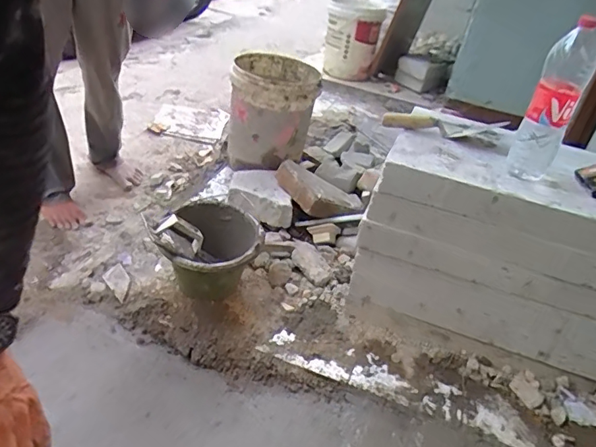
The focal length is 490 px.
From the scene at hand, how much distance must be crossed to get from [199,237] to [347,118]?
4.156ft

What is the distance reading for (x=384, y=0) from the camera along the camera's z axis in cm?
248.1

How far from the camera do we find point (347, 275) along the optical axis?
133.7cm

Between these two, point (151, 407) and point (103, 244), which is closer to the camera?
point (151, 407)

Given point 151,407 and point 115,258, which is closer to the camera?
point 151,407

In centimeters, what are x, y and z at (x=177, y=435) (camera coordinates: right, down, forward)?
(-23.9, 41.9, 97.6)

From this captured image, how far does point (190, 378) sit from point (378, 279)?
485 millimetres

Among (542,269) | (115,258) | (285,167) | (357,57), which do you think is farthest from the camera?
(357,57)

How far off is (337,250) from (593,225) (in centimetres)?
66.3

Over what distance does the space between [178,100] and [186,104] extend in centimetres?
5.6

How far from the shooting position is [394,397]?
1.089 m

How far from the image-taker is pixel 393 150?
106.6 centimetres

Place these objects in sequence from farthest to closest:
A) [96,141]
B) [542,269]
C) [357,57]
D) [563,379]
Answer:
[357,57] → [96,141] → [563,379] → [542,269]

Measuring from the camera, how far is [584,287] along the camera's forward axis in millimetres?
1011

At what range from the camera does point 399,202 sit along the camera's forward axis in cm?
103.5

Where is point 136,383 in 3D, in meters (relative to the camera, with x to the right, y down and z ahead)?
(-0.350, 0.346, 1.067)

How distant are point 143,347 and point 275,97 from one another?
32.48 inches

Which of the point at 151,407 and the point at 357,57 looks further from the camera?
the point at 357,57

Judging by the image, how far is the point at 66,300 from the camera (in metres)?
1.250

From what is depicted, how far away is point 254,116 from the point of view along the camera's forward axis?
157.3 centimetres

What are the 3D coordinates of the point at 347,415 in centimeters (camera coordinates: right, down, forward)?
(10.4, 40.6, 104.6)

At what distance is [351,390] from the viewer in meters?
1.087

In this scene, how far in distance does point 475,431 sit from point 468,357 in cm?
18.1
